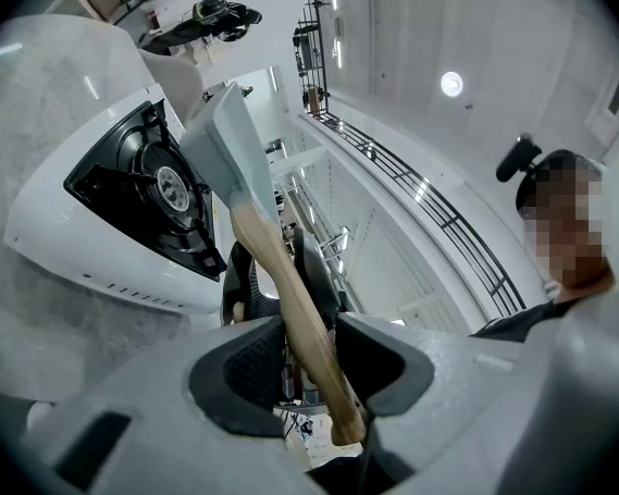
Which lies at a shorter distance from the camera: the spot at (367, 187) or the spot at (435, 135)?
The spot at (367, 187)
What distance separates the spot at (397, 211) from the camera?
Approximately 2.21m
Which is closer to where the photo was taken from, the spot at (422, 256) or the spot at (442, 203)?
The spot at (422, 256)
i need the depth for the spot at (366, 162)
Approximately 2.66m
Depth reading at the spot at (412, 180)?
Approximately 2.64m
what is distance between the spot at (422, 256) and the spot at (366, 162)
Approximately 1.88m
